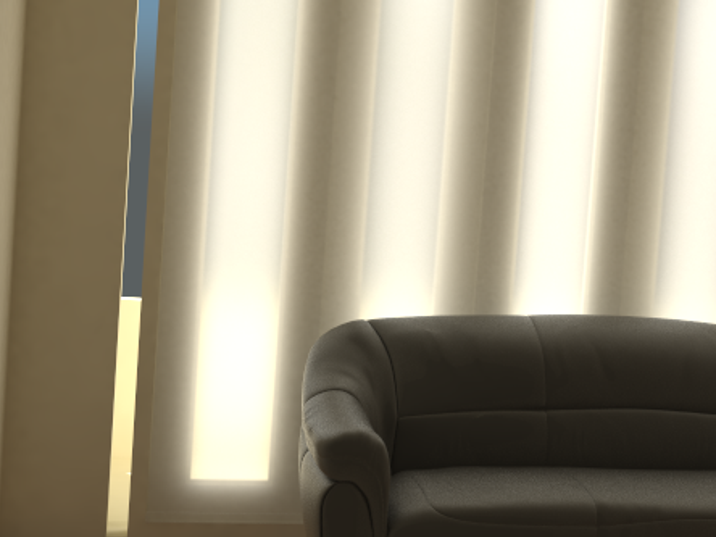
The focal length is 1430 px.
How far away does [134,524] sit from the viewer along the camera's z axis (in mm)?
5074

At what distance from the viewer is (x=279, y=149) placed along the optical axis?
501 centimetres

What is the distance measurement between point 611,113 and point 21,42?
6.70 feet

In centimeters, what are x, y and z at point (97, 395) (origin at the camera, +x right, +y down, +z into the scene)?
(-88, 43, 502)

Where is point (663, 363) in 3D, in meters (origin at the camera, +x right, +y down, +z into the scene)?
(1.05, 0.33, 4.84)

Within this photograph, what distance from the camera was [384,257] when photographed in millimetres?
5089

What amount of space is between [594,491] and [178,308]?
1.60 m

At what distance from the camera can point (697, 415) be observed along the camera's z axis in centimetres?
485

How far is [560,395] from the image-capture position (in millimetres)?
4777

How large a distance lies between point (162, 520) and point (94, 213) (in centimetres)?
108

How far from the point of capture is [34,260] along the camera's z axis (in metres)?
4.95

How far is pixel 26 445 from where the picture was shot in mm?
5000

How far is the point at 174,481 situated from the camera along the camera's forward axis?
5.06 m

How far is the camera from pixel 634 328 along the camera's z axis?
4.92m

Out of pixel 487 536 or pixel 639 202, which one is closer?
pixel 487 536

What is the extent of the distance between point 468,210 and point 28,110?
5.01ft

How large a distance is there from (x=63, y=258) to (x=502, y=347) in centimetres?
151

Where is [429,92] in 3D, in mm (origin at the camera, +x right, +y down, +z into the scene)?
(255, -621, 5058)

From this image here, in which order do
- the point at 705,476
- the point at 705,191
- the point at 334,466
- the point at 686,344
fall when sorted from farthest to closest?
the point at 705,191 → the point at 686,344 → the point at 705,476 → the point at 334,466

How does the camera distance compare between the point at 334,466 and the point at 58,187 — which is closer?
the point at 334,466

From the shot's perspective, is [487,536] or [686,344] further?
[686,344]

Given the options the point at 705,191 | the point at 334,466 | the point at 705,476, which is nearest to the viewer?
the point at 334,466

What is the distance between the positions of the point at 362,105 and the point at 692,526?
1854mm
